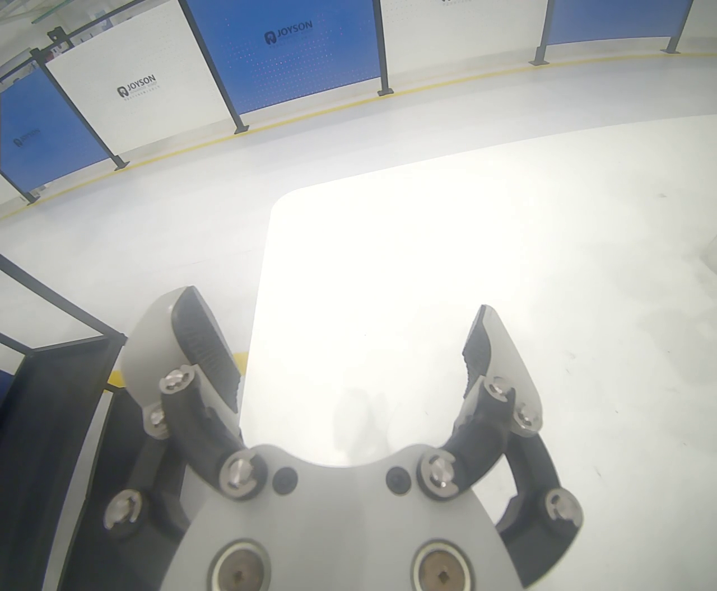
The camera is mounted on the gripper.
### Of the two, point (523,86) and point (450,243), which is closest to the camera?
point (450,243)

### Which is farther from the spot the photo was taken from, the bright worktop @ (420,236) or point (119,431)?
point (119,431)

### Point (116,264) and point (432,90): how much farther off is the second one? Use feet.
approx. 1.7 feet

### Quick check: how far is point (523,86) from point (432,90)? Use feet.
approx. 2.5 feet

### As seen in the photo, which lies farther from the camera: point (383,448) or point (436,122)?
point (436,122)

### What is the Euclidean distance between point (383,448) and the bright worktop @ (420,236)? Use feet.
approx. 0.8 feet

